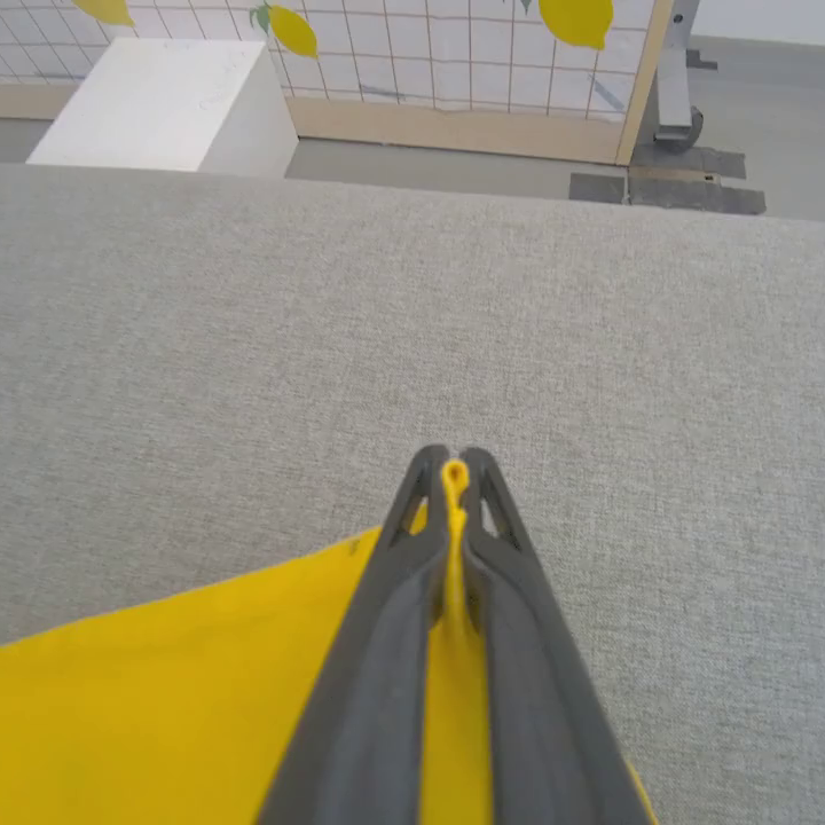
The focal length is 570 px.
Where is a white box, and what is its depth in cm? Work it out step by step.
Location: (170, 104)
Edge pixels: (70, 98), (288, 111)
Apparent size = sqrt((288 - 70)^2 + (111 - 98)^2) = 218 px
Physical size: about 26.3 cm
Depth = focal length * physical size / apparent size = 570 * 26.3 / 218 = 68.8 cm
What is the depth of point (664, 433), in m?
0.211
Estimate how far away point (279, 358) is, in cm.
23.3
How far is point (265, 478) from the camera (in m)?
0.208
